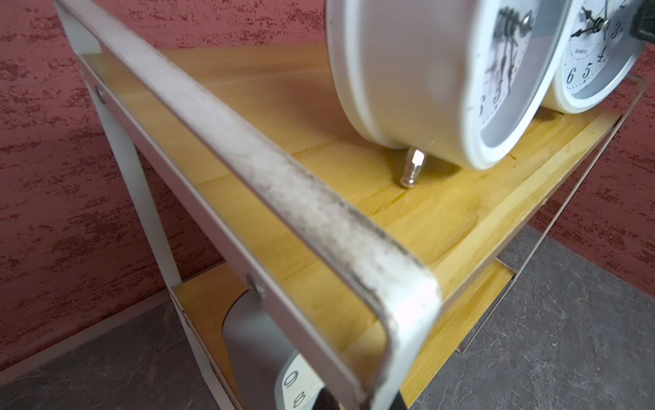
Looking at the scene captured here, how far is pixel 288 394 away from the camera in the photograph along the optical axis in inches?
6.66

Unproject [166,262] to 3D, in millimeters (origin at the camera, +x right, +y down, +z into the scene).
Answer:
(-128, 45, 259)

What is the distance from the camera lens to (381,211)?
97 mm

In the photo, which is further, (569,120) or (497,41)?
(569,120)

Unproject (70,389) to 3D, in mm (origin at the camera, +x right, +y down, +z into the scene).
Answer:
(-282, 192, 356)

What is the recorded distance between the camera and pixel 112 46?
0.343 feet

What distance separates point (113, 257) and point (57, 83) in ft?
0.66

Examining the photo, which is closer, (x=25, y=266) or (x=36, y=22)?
(x=36, y=22)

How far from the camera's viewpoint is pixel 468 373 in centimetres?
39.1

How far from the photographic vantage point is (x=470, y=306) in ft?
0.93

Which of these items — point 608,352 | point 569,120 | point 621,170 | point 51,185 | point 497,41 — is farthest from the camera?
point 621,170

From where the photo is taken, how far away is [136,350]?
39.2 centimetres

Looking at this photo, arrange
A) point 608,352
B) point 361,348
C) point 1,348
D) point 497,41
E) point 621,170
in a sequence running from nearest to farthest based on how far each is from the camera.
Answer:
point 361,348 → point 497,41 → point 1,348 → point 608,352 → point 621,170

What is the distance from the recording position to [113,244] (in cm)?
40.5

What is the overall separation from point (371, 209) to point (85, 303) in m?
0.47

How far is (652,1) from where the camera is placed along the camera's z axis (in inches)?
5.50

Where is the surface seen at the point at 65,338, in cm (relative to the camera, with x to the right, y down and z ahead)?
(-33.7, 16.4, 42.2)

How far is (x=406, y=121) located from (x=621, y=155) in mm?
739

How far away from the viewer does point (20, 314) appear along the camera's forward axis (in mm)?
373

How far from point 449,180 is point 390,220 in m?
0.04

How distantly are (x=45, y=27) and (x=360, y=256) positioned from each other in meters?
0.36

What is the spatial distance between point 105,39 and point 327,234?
4.18 inches
